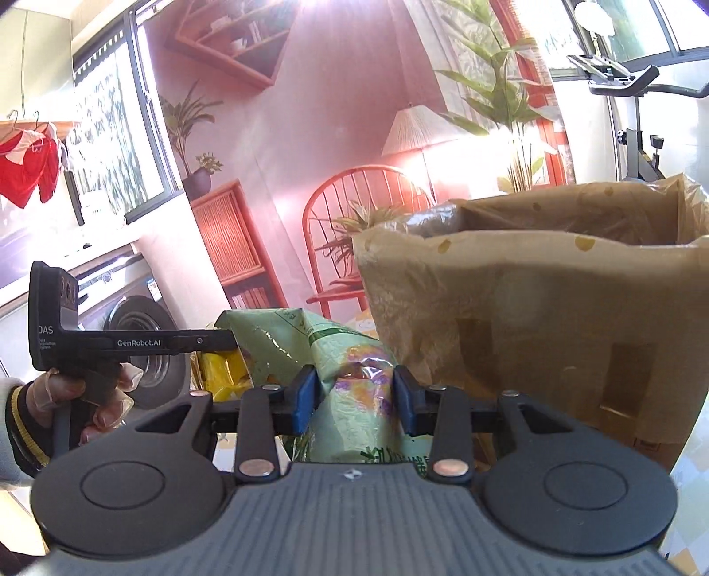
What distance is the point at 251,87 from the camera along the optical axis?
81.0 centimetres

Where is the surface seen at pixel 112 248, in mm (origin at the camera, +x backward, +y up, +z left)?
(-1158, 187, 1049)

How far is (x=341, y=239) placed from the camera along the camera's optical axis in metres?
0.969

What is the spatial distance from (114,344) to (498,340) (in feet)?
0.872

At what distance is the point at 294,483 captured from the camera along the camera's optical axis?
5.2 cm

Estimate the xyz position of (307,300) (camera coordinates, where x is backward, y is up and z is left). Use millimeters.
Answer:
(-1050, -28, 145)

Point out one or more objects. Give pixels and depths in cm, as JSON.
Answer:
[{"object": "yellow snack packet", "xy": [224, 372], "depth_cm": 25.9}, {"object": "green snack bag", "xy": [350, 381], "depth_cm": 11.6}, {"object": "box", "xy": [532, 319], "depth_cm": 17.4}]

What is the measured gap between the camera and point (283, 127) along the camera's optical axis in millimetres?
855

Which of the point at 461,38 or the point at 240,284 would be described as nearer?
the point at 461,38

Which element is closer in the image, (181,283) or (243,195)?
(243,195)

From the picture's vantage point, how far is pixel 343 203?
3.044 ft

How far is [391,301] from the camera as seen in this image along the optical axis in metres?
0.276

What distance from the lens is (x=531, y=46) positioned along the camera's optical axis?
2.272ft

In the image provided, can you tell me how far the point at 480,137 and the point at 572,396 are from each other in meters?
0.869

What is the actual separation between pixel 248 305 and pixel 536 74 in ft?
3.927

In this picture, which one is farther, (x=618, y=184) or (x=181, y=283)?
(x=181, y=283)

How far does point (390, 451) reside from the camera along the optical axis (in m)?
0.099

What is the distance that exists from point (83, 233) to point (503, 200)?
5.320ft
